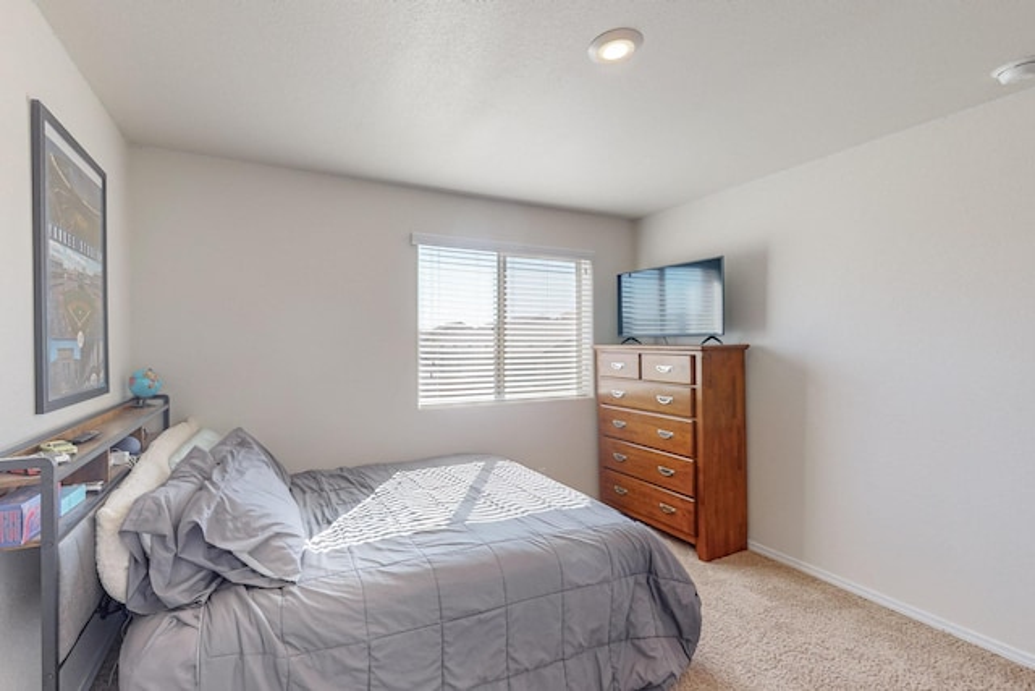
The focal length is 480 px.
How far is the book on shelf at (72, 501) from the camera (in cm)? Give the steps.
Edge pixels: (66, 485), (66, 514)
Physical size: about 8.6 cm
Size in the image = 514 - 485 = 29 px
Distance = focal length * physical size / size in the image = 480 * 8.6 / 29 = 142.3 cm
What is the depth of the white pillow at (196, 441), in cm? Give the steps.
Edge pixels: (170, 469), (216, 430)
Physical size: about 29.9 cm
Size in the image = sqrt((216 - 170)^2 + (469 - 430)^2) = 60 px
Distance = focal length * physical size / size in the image = 480 * 29.9 / 60 = 239.2 cm
